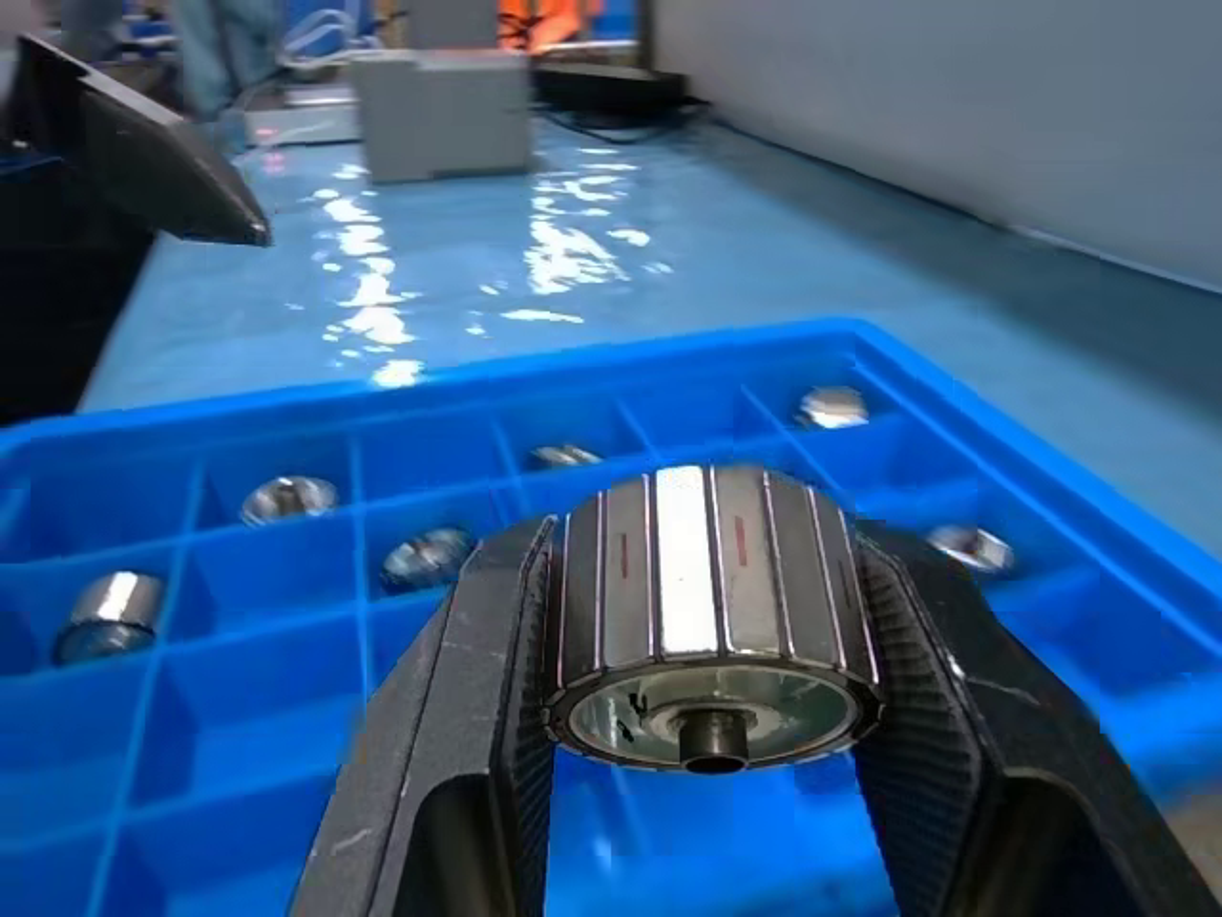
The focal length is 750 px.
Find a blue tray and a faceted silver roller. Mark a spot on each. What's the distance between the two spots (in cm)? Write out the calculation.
Blue tray: at (167, 772), depth ≈ 18.5 cm
Faceted silver roller: at (711, 650), depth ≈ 6.9 cm
Offset in the image plane ≈ 13.3 cm
Depth offset = 18.5 − 6.9 = 11.6 cm
Total distance = √(offset in the image plane² + depth offset²) = √(13.3² + 11.6²) = 17.6 cm
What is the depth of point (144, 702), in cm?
18.2
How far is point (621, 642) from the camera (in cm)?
7.3
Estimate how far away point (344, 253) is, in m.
0.590
